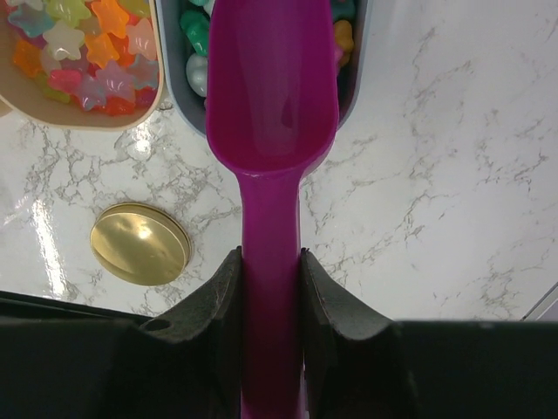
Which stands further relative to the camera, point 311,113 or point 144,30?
point 144,30

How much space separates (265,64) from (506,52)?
171 mm

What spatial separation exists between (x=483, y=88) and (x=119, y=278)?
338mm

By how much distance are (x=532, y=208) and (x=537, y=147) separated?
0.053m

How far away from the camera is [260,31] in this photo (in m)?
0.120

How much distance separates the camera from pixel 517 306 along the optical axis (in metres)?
0.326

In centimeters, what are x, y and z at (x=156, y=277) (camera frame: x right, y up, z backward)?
(-10.9, -6.0, -30.6)

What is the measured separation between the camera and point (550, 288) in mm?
310

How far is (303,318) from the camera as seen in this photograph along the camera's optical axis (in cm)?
11.2

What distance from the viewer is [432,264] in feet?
0.983

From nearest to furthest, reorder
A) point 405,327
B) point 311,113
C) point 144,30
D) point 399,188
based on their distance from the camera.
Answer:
point 405,327 < point 311,113 < point 144,30 < point 399,188

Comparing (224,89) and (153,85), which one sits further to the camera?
(153,85)

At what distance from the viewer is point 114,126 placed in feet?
0.639

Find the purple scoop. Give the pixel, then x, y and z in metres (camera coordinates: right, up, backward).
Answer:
[272,86], at (-0.002, 0.044, -0.121)

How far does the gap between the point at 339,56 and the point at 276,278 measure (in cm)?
12.5

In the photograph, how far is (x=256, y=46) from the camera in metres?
0.120

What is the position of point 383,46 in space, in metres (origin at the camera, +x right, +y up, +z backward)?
(0.064, 0.099, -0.205)

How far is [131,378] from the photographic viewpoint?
37 mm
